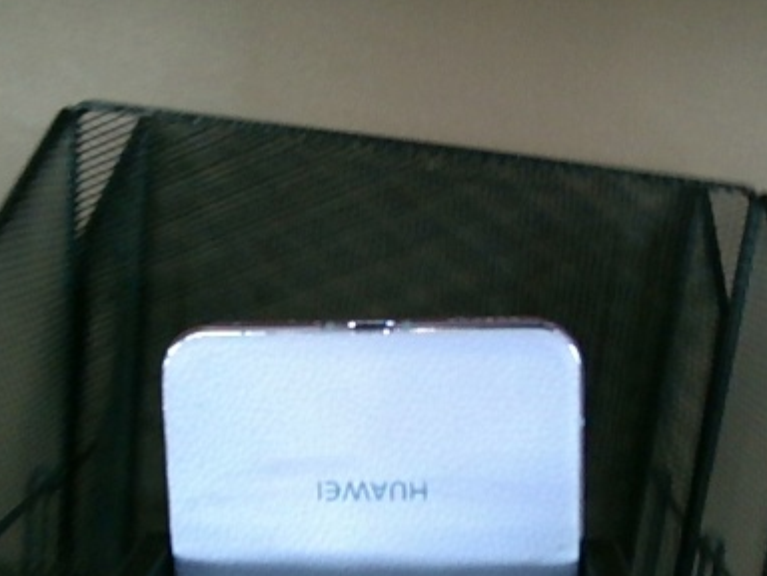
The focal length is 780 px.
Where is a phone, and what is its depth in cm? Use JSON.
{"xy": [376, 503], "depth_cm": 13.7}
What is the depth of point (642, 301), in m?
0.348
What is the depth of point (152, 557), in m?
0.140
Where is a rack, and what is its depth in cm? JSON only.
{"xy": [396, 245], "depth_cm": 33.9}
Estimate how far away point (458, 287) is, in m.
0.343
